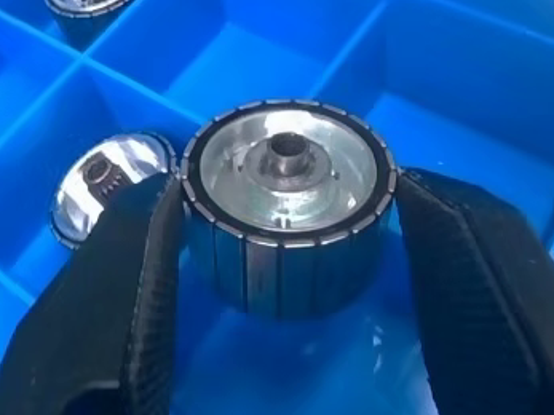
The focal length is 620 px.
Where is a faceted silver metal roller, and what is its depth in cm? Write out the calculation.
Location: (289, 181)
Edge pixels: (288, 101), (288, 316)
Span in pixels = 316 − 101 = 215 px
Physical span ≈ 4.1 cm
Depth = focal length × physical span ÷ span in pixels = 620 × 4.1 ÷ 215 = 11.8 cm
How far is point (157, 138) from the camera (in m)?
0.15
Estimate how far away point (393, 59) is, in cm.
15.7
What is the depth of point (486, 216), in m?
0.08
